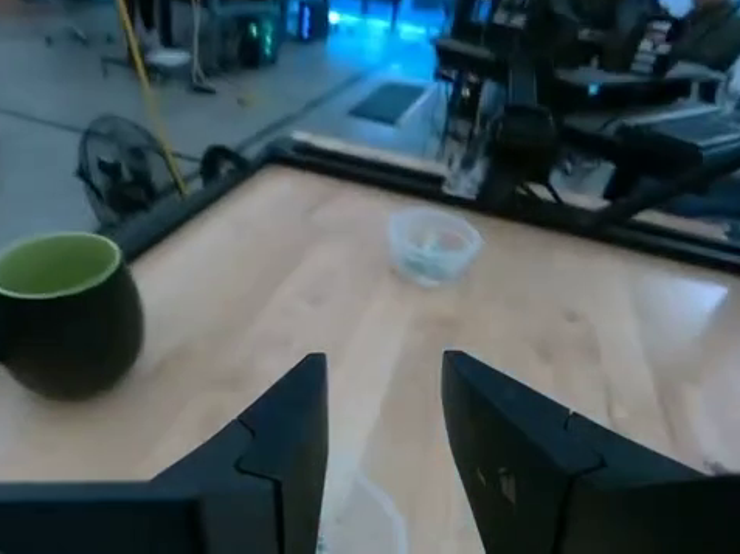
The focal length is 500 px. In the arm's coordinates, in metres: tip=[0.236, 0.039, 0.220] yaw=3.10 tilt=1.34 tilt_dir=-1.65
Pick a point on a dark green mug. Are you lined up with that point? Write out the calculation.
Dark green mug: pixel (64, 312)
Going straight down, the gripper lands: below the image
Error right in the image ≈ -0.170 m
Error up in the image ≈ 0.180 m
Image right, in the arm's axes = (cos(yaw), sin(yaw)) = (cos(3.10), sin(3.10)) = (-0.999, 0.042)
Image up, in the arm's axes = (-sin(yaw), cos(yaw)) = (-0.042, -0.999)
Move = error right × image right + error up × image up = -0.170 × (-0.999, 0.042) + 0.180 × (-0.042, -0.999) = (0.162, -0.187) m
Target = tip + move = (0.236, 0.039) + (0.162, -0.187) = (0.398, -0.148) m
Length of the move = √(0.162² + (-0.187)²) = 0.247 m
Lined up (within 0.02 m)? 0.247 ≥ 0.02, so no
